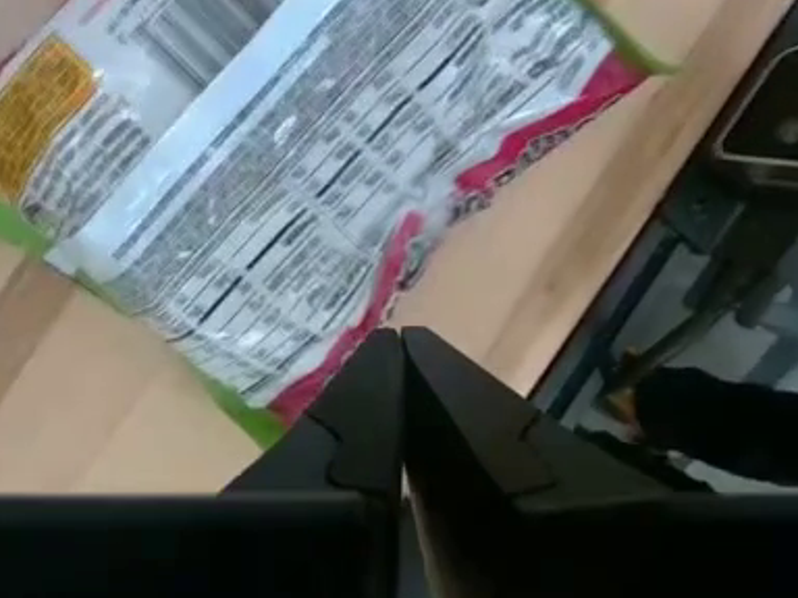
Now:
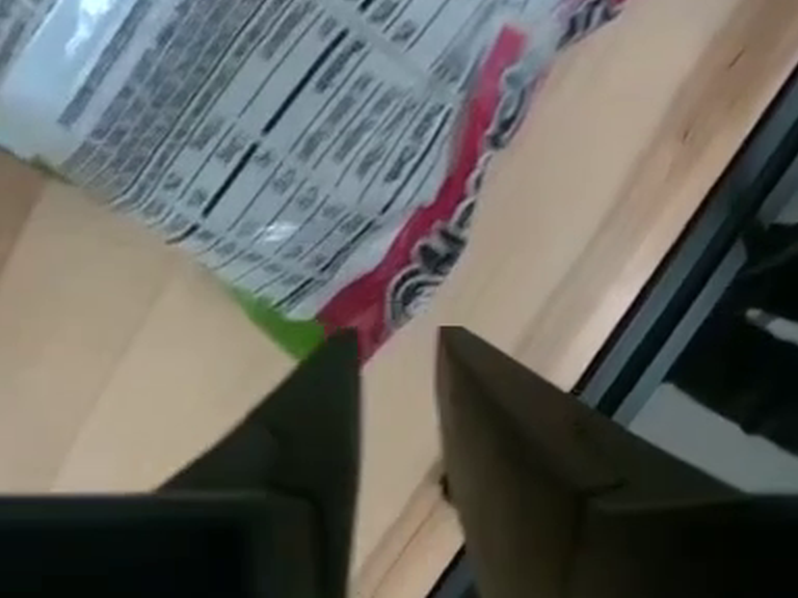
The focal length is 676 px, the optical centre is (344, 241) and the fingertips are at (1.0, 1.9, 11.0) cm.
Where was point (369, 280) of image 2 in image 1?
[310, 379]
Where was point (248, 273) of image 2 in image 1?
[224, 367]
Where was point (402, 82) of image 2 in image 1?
[340, 243]
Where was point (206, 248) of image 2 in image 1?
[198, 346]
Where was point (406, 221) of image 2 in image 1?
[338, 337]
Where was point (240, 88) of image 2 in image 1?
[233, 240]
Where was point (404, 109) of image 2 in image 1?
[340, 261]
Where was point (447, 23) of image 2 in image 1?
[372, 208]
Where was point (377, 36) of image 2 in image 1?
[325, 213]
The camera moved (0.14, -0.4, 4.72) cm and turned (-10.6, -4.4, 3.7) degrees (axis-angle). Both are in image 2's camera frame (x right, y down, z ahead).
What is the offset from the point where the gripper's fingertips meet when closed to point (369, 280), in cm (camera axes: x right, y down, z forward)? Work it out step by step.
Match in image 1: (310, 379)
Lens distortion: small
Corrected for the turn = (310, 379) rotated by (10.6, 4.4, -3.7) degrees = (367, 252)
Disparity in y = 252 − 280 = -28 px
Pixels from centre = 252 − 241 = 11 px
Depth = (focal length × move down − pixels from centre × move ahead) / disparity = (676 × (-0.4) − 11 × 4.72) / (-28) = (-270.4 − 51.92) / (-28) = -322.32 / (-28) = 11.5 cm
Right of the camera = (x − centre x) × depth / focal length = (369 − 344) × 11.5 / 676 = 0.4 cm
Down from the camera = (y − centre y) × depth / focal length = (280 − 241) × 11.5 / 676 = 0.7 cm
From the fingertips = (right, down, depth) − fingertips = (0.4, 0.7, 11.5) − (1.0, 1.9, 11.0) = (-0.6, -1.2, 0.5) cm
Is that point where the fingertips would close? maybe
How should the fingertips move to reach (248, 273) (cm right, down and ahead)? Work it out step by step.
Match in image 1: (224, 367)
Lens distortion: small
Corrected for the turn = (224, 367) rotated by (10.6, 4.4, -3.7) degrees = (283, 245)
Disparity in x = 283 − 248 = 35 px
Pixels from centre = 283 − 344 = -61 px
Depth = (focal length × move right − pixels from centre × move ahead) / disparity = (676 × 0.14 − (-61) × 4.72) / 35 = (94.64 − (-287.92)) / 35 = 382.56 / 35 = 10.9 cm
Right of the camera = (x − centre x) × depth / focal length = (248 − 344) × 10.9 / 676 = -1.5 cm
Down from the camera = (y − centre y) × depth / focal length = (273 − 241) × 10.9 / 676 = 0.5 cm
From the fingertips = (right, down, depth) − fingertips = (-1.5, 0.5, 10.9) − (1.0, 1.9, 11.0) = (-2.5, -1.4, -0.1) cm
Is that point where the fingertips would close? maybe
